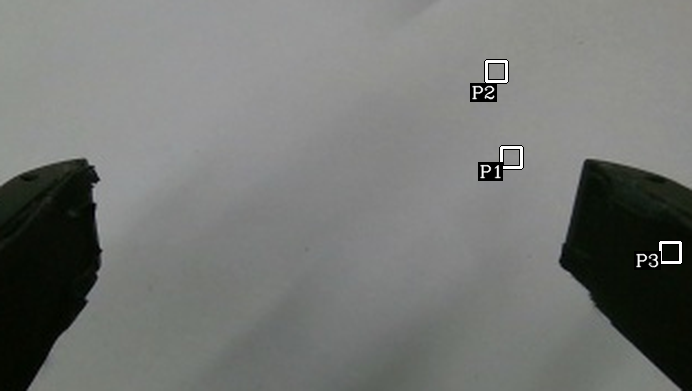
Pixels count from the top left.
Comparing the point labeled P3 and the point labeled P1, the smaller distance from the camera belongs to the point labeled P3.
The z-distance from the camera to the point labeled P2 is 167 mm.
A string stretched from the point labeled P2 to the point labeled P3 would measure 106 mm.
